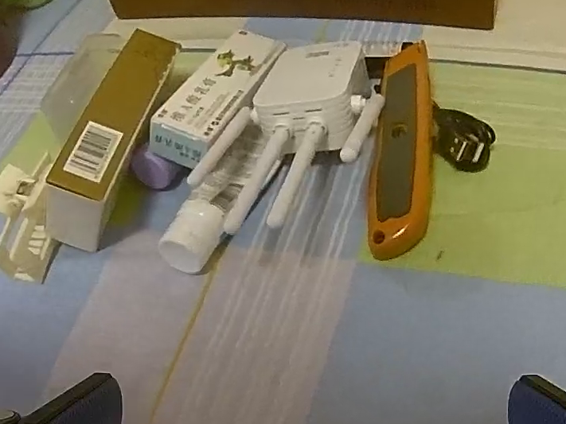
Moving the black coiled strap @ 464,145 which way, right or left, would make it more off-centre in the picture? Right
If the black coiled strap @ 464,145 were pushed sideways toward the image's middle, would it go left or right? Left
